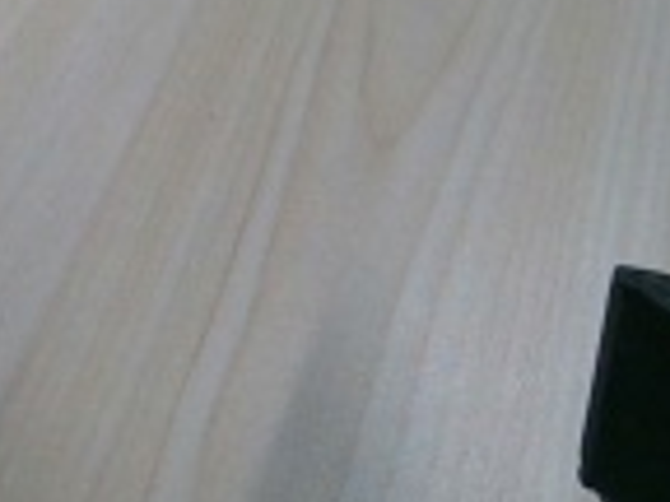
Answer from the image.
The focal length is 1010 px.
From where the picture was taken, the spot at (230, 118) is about one hundred sixty-four millimetres away.
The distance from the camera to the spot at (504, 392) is one hundred fifty-four millimetres.
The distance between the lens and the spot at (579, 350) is one hundred sixty-two millimetres.
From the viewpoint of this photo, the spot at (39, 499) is one hundred twenty-three millimetres away.
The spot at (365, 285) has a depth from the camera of one hundred fifty-six millimetres.
